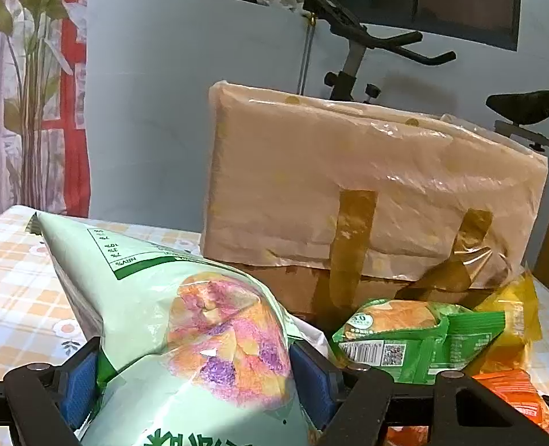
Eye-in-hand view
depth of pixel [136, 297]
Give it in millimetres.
122 millimetres.
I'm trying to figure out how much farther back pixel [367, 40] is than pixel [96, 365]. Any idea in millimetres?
1084 millimetres.
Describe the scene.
Several shiny, colorful packages lie in front of a large brown cardboard box with strips of tape on it. Dark gripper parts show along the bottom edge. Behind the box are a plain grey surface and part of some black equipment, with a red and white floral pattern at the left.
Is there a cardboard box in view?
Yes, there is a brown cardboard box.
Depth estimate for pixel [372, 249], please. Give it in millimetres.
333 millimetres.
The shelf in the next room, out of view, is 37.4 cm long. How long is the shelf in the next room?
37.4 cm
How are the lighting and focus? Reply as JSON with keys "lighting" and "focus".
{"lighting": "bright and even", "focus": "mostly sharp"}
